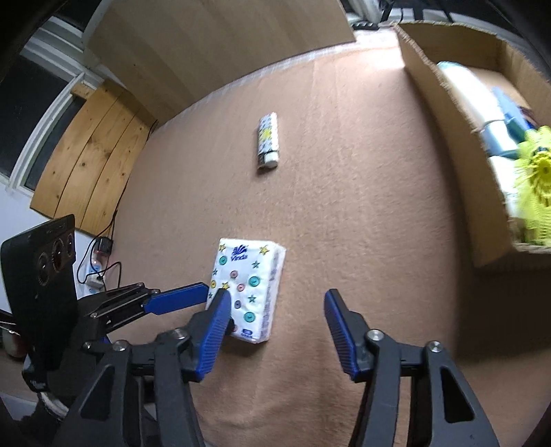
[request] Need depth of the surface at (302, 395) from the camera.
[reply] 124 mm
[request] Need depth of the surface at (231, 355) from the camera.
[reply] 163 mm
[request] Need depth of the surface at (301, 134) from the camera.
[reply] 206 mm
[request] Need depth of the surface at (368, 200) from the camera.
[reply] 151 mm
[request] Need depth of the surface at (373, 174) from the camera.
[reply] 154 mm
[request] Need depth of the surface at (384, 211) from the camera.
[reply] 142 mm
